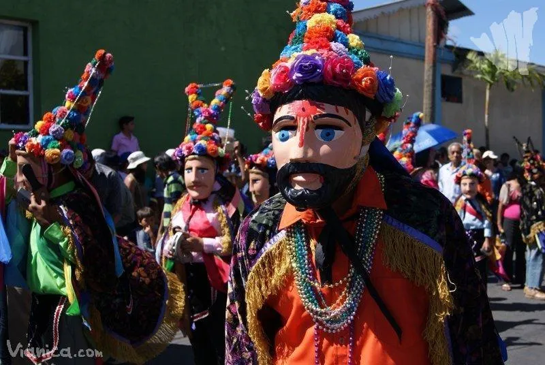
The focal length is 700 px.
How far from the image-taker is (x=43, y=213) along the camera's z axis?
4.20m

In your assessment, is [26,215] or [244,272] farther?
[26,215]

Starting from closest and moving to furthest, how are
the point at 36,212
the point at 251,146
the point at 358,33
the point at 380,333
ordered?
the point at 380,333, the point at 36,212, the point at 251,146, the point at 358,33

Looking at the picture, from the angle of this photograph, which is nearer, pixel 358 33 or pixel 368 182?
pixel 368 182

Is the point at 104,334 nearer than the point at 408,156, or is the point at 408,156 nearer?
the point at 104,334

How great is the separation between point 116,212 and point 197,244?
3.50ft

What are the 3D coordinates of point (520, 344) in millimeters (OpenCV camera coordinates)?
(2409, 1574, 6777)

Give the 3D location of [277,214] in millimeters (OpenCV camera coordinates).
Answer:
(20, 127, 2791)

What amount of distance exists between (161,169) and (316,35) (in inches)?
259

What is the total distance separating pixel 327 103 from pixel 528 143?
7.37 metres

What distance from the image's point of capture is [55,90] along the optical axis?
32.5ft

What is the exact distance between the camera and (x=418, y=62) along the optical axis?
16.8m

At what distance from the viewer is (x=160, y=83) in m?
11.2

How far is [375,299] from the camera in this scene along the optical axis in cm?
248

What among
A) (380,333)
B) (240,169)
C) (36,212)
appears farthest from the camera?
(240,169)

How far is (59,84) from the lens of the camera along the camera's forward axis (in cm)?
995

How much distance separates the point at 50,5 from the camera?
983cm

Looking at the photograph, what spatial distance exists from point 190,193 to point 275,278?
9.40ft

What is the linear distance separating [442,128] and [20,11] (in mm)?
5980

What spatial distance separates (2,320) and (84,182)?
1.05 metres

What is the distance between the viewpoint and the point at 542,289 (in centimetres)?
997

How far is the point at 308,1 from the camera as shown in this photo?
2826 mm

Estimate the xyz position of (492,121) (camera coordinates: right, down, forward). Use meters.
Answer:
(6.07, -1.68, 19.20)
